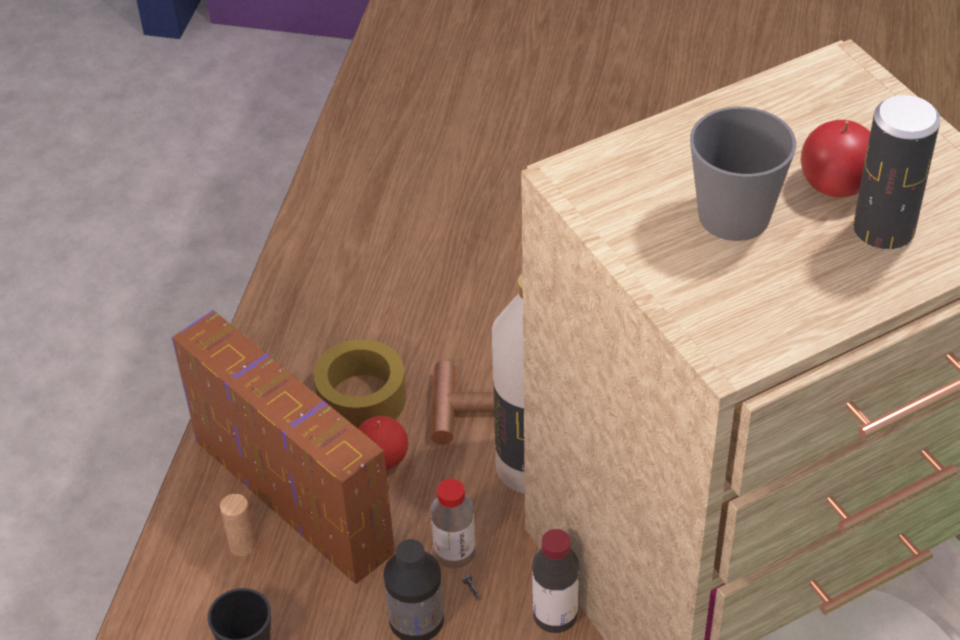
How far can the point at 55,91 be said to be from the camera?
357.1 cm

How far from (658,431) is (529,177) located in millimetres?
256

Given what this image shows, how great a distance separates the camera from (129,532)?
109.85 inches

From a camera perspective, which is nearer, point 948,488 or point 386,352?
point 948,488

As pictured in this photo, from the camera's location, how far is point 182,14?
12.033 ft

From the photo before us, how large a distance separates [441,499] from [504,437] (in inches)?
5.00

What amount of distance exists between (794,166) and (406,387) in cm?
70.7

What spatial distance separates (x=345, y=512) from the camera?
1.798 metres

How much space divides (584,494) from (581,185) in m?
0.356

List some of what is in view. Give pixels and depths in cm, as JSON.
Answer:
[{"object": "cylinder", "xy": [238, 524], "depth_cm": 188.4}]

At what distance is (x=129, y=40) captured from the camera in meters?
3.682

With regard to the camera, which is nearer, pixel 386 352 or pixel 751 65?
pixel 386 352

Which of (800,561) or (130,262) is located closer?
(800,561)

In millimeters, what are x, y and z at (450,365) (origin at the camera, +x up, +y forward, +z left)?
(-56, 2082, 36)

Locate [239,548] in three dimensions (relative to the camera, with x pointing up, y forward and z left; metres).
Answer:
(-0.258, 1.916, 0.271)

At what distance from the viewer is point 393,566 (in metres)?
1.783

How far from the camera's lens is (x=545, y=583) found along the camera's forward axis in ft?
5.847

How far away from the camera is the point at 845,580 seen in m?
1.672
